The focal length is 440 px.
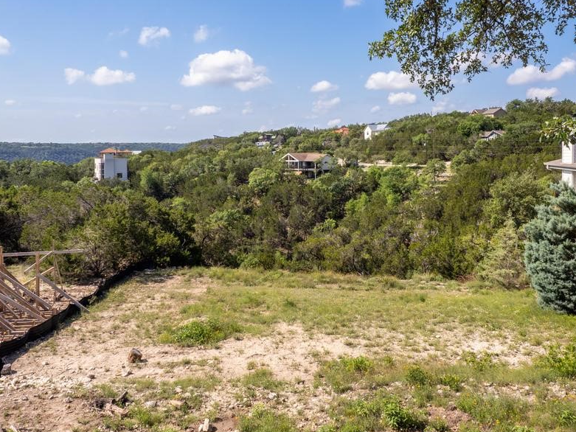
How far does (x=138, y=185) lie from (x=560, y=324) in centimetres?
5824

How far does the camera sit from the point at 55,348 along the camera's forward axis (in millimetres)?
10157

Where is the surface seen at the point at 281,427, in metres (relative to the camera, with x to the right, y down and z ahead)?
(-0.09, 2.88, 5.98)

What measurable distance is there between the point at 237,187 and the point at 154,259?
101ft

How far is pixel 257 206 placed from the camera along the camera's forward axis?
4493cm

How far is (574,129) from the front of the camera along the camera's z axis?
3.33 metres

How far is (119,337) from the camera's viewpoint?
35.6 feet

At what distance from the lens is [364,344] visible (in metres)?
9.80

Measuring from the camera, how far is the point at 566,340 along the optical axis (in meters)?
9.51

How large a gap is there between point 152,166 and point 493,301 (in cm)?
6908

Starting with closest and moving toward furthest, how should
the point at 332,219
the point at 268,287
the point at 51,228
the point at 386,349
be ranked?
the point at 386,349 < the point at 268,287 < the point at 51,228 < the point at 332,219

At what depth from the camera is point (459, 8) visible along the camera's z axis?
18.8 feet

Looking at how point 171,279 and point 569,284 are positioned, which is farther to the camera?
point 171,279

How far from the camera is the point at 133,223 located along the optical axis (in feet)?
65.1

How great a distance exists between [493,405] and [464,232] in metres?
17.4

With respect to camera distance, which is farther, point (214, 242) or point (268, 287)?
point (214, 242)

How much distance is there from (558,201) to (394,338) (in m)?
5.95

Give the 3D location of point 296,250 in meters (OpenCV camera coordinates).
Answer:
(0.57, 2.13, 27.17)

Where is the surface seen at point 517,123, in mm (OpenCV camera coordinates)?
(34020, -13718, 63419)

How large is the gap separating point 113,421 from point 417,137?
67927mm

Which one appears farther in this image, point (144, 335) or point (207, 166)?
point (207, 166)

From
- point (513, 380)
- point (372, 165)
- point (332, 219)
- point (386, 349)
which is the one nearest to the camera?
point (513, 380)

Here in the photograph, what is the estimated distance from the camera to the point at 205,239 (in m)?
24.9
